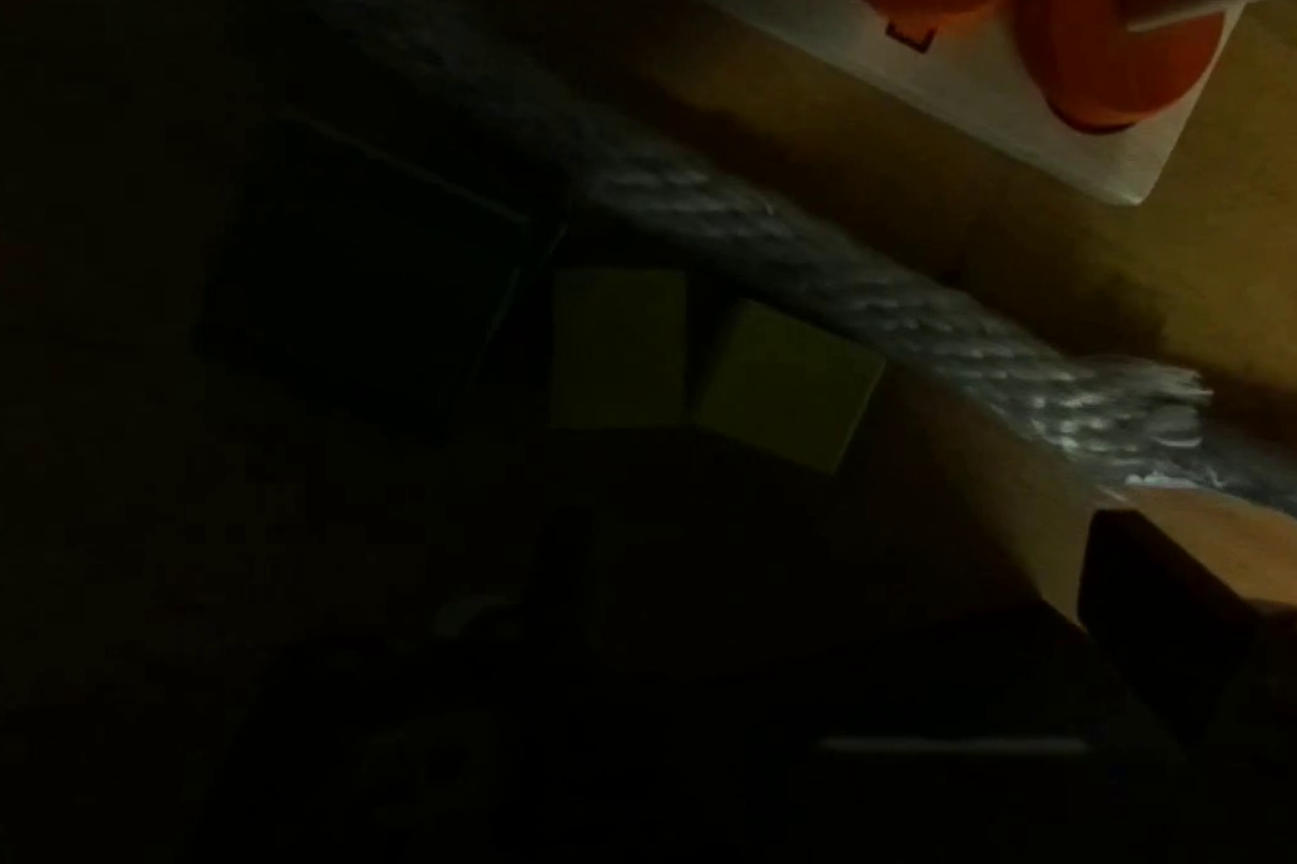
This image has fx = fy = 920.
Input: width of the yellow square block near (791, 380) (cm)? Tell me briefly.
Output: The breadth of the yellow square block near (791, 380) is about 3cm.
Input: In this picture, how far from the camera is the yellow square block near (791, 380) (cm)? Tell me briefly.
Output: In camera coordinates, the yellow square block near (791, 380) has a depth of 19cm.
